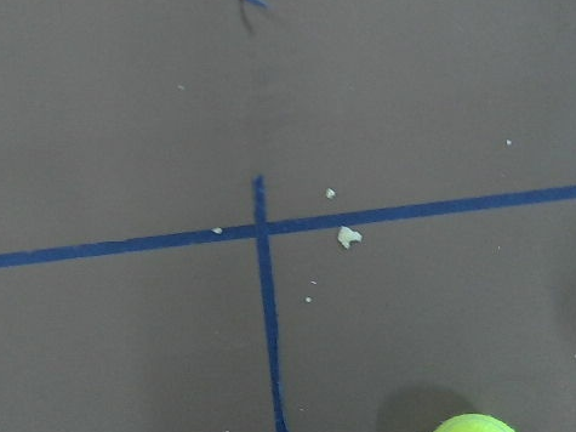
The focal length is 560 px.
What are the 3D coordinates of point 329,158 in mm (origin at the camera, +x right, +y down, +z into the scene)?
(29, -41, 401)

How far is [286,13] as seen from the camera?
0.407m

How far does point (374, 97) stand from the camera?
405 mm

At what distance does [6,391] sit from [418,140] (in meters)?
0.337

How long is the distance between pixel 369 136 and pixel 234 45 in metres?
0.116

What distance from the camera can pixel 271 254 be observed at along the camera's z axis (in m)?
0.397

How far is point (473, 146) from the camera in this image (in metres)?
0.405

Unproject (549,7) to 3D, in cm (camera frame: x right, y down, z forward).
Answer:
(18.9, -15.0, 41.3)

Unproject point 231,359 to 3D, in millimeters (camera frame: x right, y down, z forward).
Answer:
(-40, 100, 390)

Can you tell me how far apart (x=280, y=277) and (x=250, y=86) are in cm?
13.7

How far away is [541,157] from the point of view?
0.407 meters

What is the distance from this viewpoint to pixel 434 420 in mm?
393

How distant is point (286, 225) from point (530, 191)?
0.575 feet

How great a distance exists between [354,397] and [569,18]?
0.312 meters

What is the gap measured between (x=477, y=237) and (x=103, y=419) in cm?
29.0

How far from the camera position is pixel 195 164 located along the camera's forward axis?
39.8 centimetres

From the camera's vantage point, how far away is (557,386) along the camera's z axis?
15.63 inches

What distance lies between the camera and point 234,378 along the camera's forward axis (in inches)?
15.33
